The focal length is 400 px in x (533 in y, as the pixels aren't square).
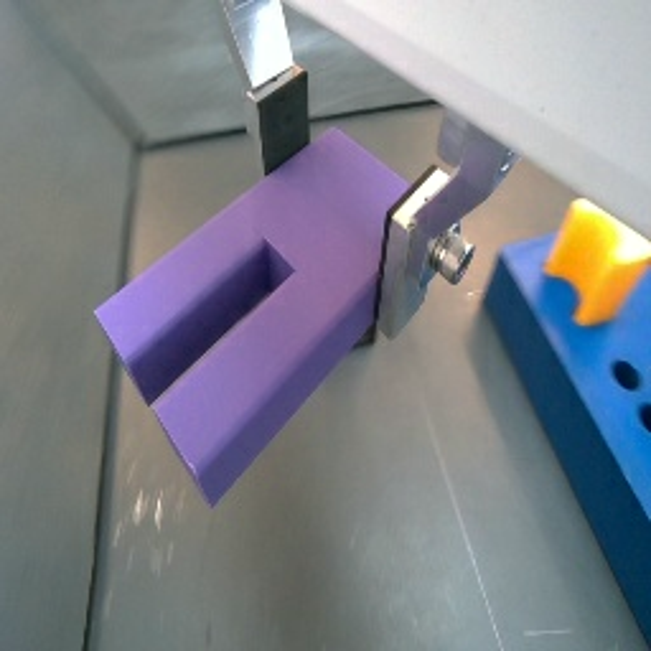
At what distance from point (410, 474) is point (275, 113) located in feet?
0.721

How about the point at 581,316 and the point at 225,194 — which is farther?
the point at 225,194

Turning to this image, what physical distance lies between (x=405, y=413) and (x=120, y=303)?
239 millimetres

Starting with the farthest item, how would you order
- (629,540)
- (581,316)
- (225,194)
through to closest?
1. (225,194)
2. (581,316)
3. (629,540)

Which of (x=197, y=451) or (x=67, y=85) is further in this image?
(x=67, y=85)

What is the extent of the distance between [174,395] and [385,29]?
3.32 inches

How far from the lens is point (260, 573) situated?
0.262 meters

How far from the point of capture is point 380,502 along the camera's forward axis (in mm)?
282

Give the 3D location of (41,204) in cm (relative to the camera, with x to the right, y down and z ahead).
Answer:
(-24.7, -8.1, 35.1)

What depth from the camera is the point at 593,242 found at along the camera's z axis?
0.921ft

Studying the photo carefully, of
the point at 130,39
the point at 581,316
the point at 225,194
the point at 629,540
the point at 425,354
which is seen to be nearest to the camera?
the point at 629,540

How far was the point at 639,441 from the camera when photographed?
0.808 ft

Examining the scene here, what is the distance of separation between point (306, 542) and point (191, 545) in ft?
0.258

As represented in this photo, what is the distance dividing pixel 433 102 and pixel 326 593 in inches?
18.44

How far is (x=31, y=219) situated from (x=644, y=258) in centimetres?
46.5

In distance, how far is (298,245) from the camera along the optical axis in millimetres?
136

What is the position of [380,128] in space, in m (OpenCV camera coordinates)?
(0.078, -0.187, 0.500)

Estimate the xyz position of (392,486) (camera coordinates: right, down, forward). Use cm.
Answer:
(5.4, 8.8, 28.7)

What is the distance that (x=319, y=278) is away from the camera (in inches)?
5.08

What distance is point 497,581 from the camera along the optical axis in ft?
0.840

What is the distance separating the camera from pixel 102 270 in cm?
36.7

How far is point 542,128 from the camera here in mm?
61

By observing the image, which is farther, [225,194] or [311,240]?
[225,194]
